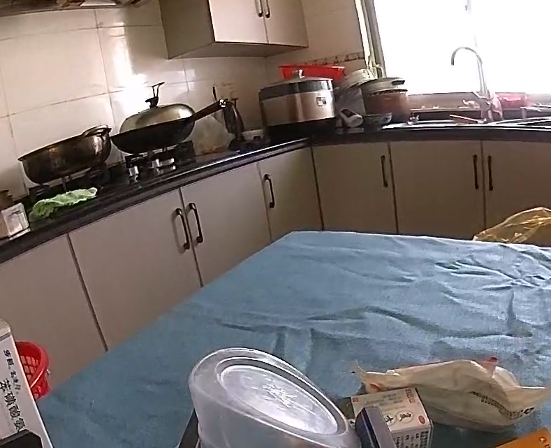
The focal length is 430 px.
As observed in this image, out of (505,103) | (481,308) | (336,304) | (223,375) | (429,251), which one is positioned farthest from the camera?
(505,103)

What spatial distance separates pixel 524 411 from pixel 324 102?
175.6cm

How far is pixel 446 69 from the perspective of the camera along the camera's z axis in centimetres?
195.6

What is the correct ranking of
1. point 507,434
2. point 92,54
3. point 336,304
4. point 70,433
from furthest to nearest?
point 92,54, point 336,304, point 70,433, point 507,434

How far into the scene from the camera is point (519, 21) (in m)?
1.649

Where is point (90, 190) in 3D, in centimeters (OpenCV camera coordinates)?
(-52.0, -11.1, 113.5)

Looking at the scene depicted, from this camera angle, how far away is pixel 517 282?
1.304ft

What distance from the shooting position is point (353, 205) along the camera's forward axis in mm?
1803

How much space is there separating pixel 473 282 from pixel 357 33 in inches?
79.15

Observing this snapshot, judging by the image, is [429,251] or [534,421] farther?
[429,251]

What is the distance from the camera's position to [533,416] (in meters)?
0.216

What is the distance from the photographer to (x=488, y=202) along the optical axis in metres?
1.448

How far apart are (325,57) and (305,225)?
1036 millimetres

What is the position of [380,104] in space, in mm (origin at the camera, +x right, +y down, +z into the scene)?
(483, -576, 1932)

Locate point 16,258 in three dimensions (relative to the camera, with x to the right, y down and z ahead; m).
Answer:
(-0.589, 0.054, 0.848)

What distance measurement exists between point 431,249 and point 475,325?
0.639ft

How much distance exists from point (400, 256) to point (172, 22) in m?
1.727

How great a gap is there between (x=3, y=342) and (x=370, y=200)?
1.669m

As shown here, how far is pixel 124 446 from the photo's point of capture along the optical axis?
253mm

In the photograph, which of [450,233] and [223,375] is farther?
[450,233]

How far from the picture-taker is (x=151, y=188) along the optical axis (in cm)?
118.0

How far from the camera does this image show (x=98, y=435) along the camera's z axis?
0.266m

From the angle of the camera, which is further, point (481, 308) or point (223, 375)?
point (481, 308)
